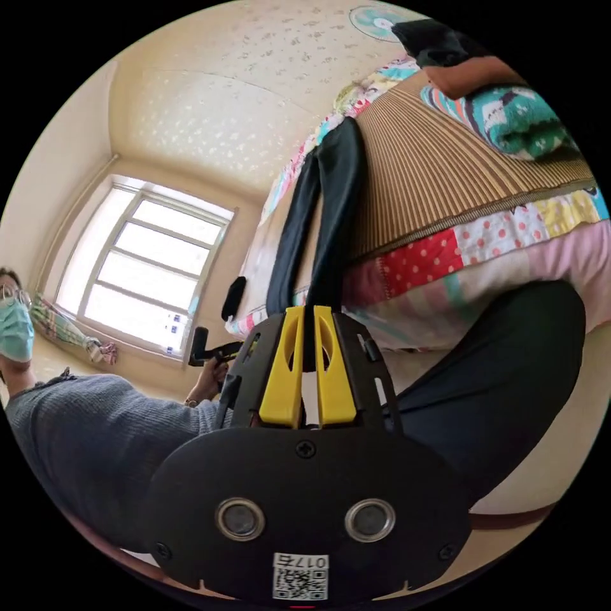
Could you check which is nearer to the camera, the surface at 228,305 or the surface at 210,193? the surface at 228,305
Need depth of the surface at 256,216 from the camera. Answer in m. 1.8 m
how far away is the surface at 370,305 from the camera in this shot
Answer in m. 0.2 m
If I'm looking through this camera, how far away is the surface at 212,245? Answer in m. 1.7 m
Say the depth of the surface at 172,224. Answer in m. 1.5 m
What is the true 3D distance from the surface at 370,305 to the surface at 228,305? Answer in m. 0.9 m
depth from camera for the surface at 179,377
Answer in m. 1.3 m
